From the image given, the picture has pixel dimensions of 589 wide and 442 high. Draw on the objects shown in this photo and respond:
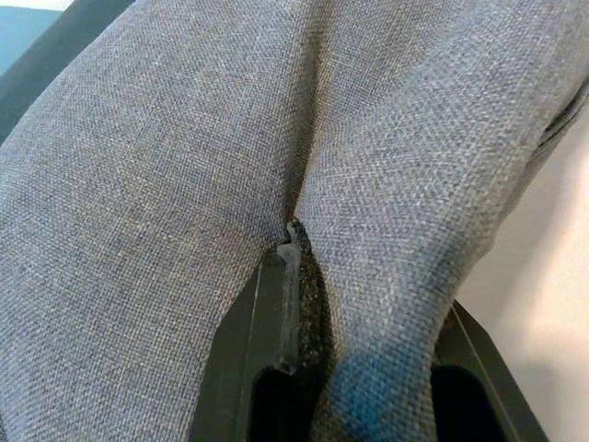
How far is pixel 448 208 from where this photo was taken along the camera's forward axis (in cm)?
6.3

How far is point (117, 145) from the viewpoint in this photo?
10.2 cm

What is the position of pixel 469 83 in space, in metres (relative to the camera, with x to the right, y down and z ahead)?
(0.035, -0.027, 0.075)

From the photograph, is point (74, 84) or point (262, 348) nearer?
point (262, 348)

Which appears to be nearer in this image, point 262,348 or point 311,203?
point 262,348

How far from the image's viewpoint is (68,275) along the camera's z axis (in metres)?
0.089

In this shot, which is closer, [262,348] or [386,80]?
[262,348]

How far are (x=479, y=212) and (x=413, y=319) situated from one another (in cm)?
2.1

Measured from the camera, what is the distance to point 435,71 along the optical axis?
8.4 cm

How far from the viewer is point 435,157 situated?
68 mm

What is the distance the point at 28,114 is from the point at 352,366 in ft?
0.422

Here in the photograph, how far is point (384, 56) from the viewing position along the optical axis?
108 millimetres

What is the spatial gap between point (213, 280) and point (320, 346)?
3.7cm

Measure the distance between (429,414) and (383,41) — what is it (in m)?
0.097

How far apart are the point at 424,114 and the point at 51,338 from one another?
9.6 centimetres

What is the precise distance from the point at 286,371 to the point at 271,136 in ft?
0.209

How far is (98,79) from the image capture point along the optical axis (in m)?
0.115

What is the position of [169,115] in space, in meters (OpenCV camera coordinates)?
(-0.035, -0.028, 0.104)

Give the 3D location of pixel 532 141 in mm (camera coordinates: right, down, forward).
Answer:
(44, -14, 69)

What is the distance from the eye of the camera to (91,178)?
9.8cm

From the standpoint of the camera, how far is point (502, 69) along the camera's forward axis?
0.243ft
